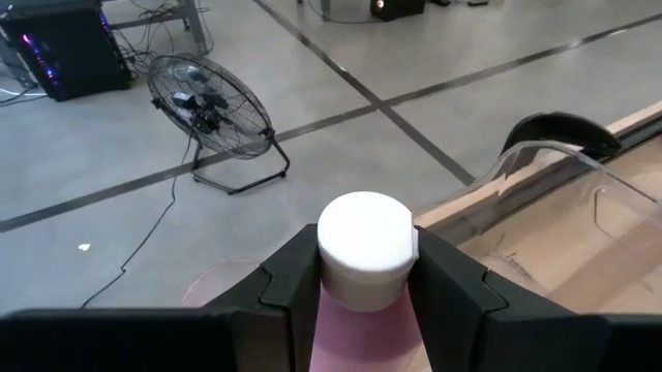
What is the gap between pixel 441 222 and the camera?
28.9 centimetres

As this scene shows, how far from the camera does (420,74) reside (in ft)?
7.627

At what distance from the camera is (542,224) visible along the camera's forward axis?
1.001ft

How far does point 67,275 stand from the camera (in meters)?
1.198

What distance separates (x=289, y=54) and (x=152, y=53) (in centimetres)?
98.5

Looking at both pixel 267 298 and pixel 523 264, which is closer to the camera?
pixel 267 298

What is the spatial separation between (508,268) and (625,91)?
8.691ft

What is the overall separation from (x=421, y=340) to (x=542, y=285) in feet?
0.708

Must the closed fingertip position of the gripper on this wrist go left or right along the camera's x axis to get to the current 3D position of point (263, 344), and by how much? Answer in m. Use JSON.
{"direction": "left", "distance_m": 0.020}

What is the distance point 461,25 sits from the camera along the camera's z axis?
9.705 feet

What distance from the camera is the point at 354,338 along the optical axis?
0.094 metres

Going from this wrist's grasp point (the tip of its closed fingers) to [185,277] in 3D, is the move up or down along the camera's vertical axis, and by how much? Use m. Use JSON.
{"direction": "down", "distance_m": 0.297}

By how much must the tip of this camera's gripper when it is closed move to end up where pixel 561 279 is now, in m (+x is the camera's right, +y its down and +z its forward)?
(0.173, 0.054, 0.157)

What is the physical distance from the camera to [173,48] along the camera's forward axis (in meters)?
2.504

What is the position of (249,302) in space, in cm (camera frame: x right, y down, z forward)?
(-1.5, 2.1, 6.0)

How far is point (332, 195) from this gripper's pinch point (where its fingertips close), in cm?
137.5

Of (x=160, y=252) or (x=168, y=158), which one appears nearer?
(x=160, y=252)

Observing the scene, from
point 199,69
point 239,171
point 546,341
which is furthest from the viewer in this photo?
point 239,171

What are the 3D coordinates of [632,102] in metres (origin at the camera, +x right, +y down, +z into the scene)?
(1.844, -0.531, 2.040)

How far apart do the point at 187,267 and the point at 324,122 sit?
106.9 centimetres

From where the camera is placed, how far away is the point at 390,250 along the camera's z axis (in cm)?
8.1

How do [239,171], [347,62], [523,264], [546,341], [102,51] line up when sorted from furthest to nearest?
[347,62] > [102,51] > [239,171] > [523,264] > [546,341]

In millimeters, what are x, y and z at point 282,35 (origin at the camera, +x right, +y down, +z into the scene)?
(-424, -1291, 2808)

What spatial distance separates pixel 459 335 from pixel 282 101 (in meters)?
2.099

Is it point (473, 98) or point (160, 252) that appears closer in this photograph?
point (160, 252)

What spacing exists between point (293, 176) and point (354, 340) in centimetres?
149.6

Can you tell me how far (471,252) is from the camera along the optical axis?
0.285 metres
